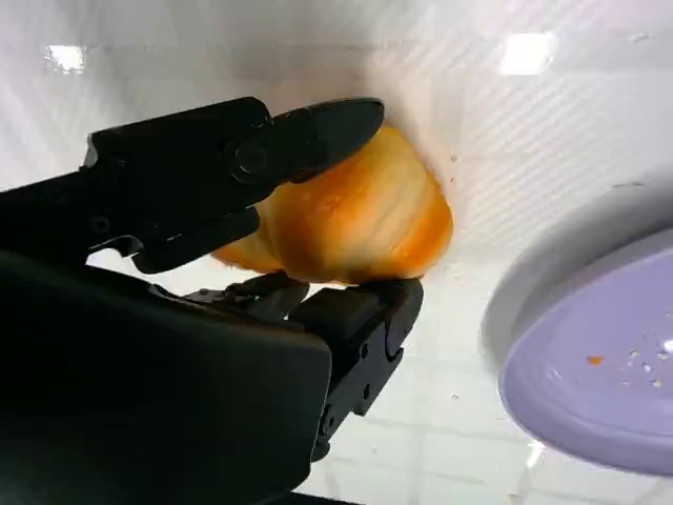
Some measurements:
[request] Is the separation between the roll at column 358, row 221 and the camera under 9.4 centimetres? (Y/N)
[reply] N
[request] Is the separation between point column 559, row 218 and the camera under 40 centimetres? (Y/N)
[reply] Y
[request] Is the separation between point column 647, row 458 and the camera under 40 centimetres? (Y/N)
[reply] Y
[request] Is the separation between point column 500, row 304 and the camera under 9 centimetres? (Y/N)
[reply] N
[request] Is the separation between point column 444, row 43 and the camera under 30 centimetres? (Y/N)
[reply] Y
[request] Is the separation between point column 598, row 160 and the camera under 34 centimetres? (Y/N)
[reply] Y
